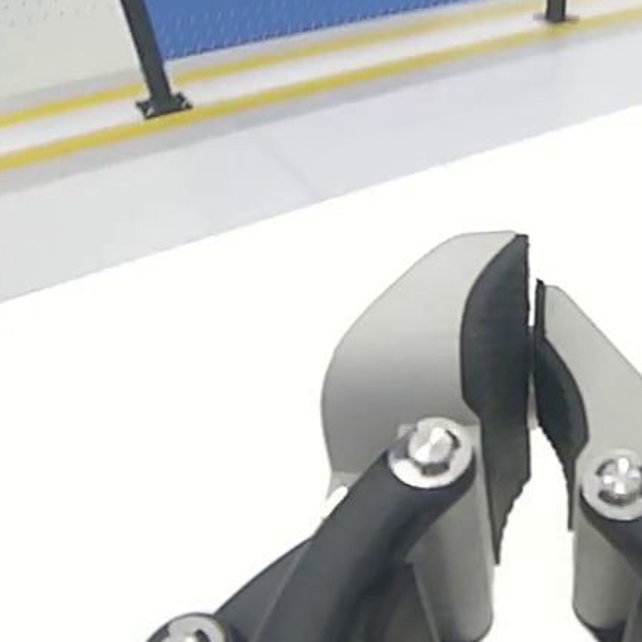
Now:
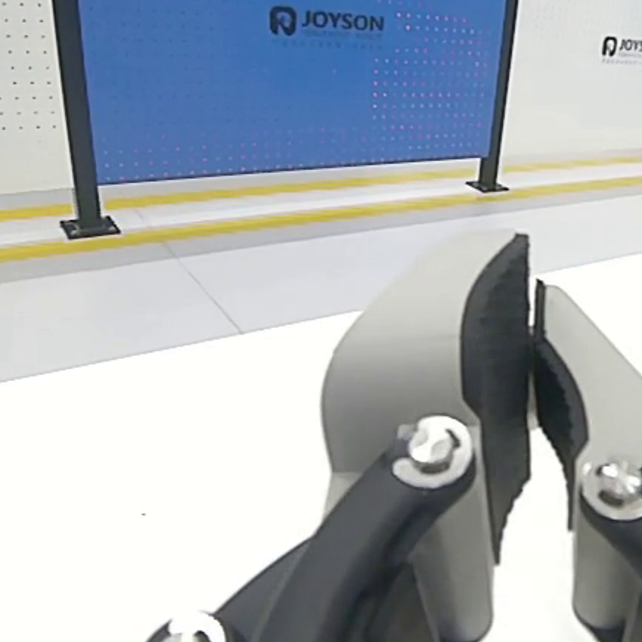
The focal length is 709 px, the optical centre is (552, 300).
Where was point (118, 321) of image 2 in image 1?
[203, 196]
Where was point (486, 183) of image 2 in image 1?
[555, 15]
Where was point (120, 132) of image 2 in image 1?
[174, 2]
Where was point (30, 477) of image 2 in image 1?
[75, 380]
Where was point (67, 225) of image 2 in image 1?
[141, 105]
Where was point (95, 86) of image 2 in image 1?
out of view
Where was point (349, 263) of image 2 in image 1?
[418, 117]
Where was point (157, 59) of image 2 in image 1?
out of view
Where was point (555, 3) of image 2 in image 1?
out of view
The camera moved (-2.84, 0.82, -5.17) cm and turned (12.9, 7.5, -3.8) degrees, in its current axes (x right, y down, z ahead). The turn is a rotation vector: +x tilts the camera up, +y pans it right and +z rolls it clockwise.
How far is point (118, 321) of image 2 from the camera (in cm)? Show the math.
In image 1: (203, 196)
Lens distortion: too large to triangulate
Depth by eye ≈ 162.6 cm
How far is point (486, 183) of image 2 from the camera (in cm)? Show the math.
In image 1: (555, 15)
Lens distortion: small
Corrected for the turn = (555, 15) rotated by (-12.9, -7.5, 3.8) degrees = (477, 184)
Disparity in x = 477 - 486 = -9 px, too small to triangulate
Depth by eye ≈ 290.2 cm
